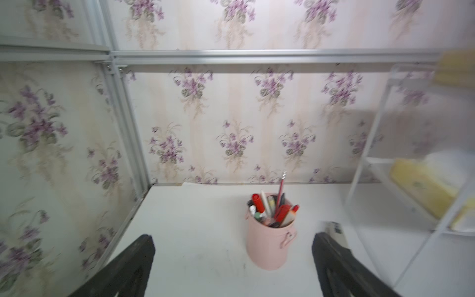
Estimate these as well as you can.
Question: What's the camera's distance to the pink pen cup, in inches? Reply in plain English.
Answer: It's about 12.3 in away.

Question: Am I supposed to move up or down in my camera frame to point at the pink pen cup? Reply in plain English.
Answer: The gripper should go down.

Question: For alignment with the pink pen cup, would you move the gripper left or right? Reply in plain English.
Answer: Going by the photo, right.

